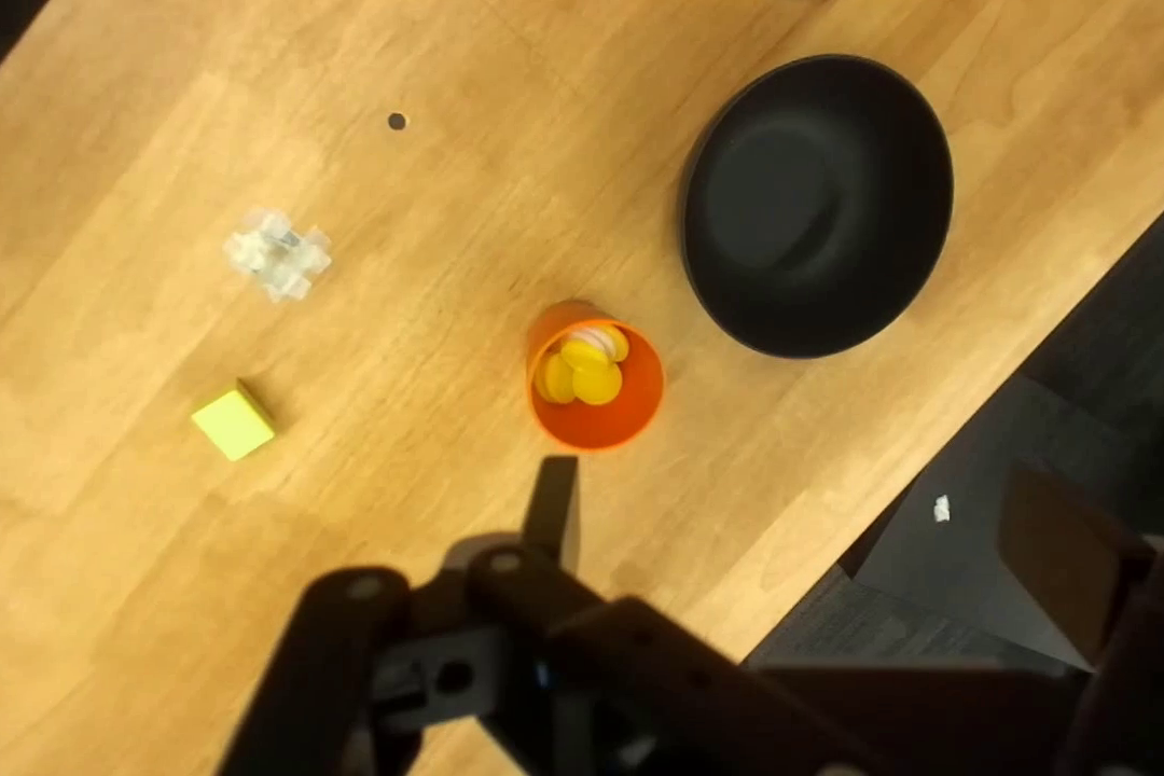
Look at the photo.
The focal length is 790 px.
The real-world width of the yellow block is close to thirty-four millimetres.
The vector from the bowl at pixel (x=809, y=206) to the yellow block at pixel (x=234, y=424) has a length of three hundred seventy-one millimetres.
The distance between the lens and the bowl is five hundred twelve millimetres.
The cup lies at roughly four hundred fifty-six millimetres from the camera.
